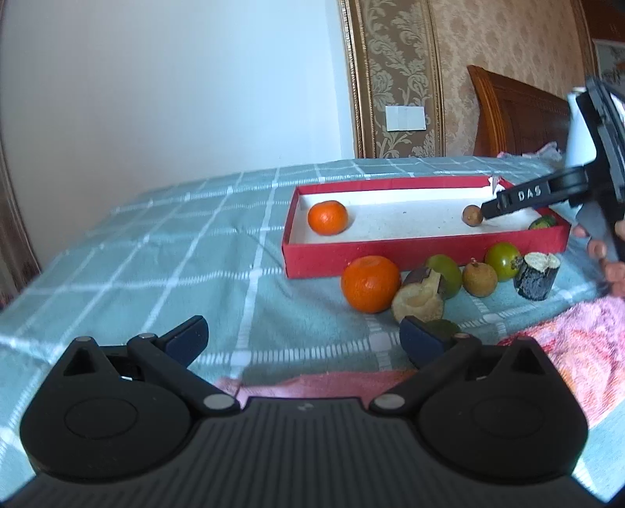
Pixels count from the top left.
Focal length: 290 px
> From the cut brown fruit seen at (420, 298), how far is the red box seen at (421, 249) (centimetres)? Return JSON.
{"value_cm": 7.3}
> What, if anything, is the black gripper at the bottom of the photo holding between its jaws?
The gripper at the bottom isn't holding anything; its jaws are open.
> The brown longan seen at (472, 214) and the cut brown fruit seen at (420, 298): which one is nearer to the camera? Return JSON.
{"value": "cut brown fruit"}
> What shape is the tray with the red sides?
The tray is rectangular.
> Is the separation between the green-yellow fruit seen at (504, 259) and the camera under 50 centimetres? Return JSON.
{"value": true}
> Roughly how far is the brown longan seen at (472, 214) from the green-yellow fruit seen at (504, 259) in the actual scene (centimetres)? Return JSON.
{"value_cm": 11.6}
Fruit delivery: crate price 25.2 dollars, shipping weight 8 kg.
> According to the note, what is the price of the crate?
25.2 dollars
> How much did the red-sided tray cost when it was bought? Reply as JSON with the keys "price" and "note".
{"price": null, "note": "The photo doesn't show what the tray cost, so I can't tell."}
